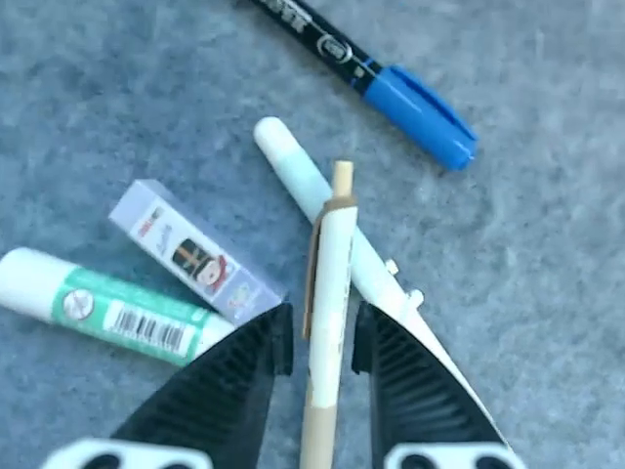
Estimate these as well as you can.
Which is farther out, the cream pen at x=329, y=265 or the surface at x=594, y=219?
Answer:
The surface at x=594, y=219
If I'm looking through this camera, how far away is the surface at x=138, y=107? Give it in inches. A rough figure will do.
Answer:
6 inches
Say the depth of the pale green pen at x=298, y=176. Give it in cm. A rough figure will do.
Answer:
14 centimeters
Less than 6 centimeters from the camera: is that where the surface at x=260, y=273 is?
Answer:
No
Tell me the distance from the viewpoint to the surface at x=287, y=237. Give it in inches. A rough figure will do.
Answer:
6 inches
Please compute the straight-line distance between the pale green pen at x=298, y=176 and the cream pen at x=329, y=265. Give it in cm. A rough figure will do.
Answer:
3 centimeters
